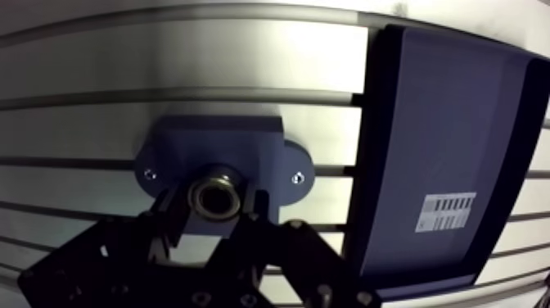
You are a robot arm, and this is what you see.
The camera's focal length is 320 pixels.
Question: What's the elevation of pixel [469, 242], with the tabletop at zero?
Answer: roughly 0.0 centimeters

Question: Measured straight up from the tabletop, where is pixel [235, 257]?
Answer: roughly 10.3 centimeters

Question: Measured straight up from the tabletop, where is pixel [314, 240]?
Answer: roughly 8.7 centimeters

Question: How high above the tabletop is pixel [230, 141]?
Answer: roughly 2.3 centimeters

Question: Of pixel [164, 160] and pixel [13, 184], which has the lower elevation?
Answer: pixel [13, 184]

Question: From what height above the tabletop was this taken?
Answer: roughly 17.9 centimeters

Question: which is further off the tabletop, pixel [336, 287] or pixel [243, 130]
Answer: pixel [336, 287]

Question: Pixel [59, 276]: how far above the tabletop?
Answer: roughly 11.7 centimeters

